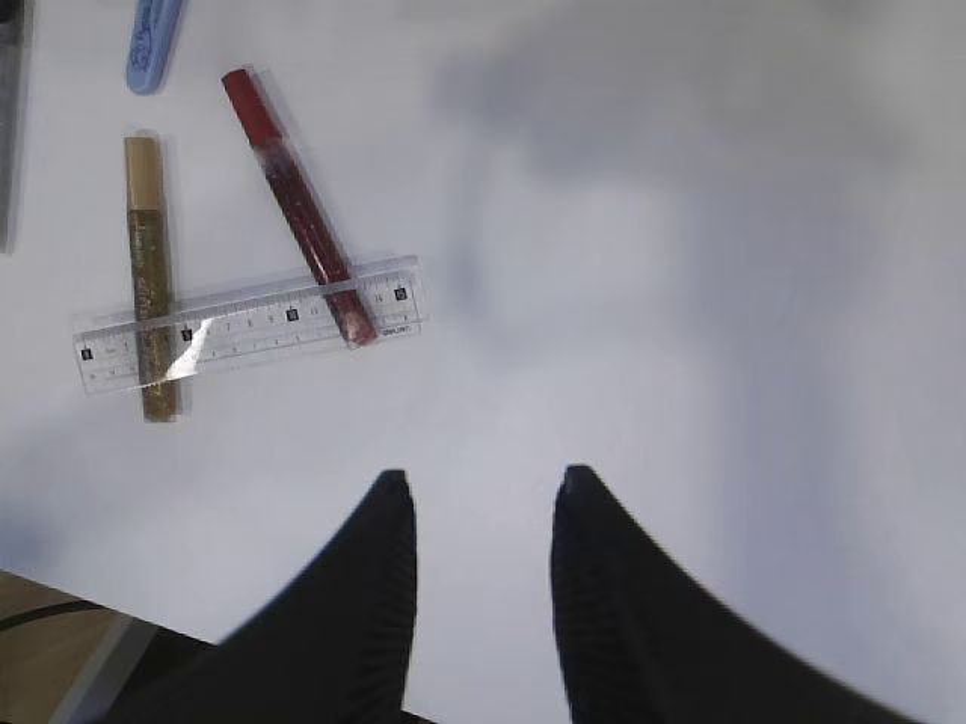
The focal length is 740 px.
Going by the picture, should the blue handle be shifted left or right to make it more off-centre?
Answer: left
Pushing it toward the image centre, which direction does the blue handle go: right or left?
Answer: right
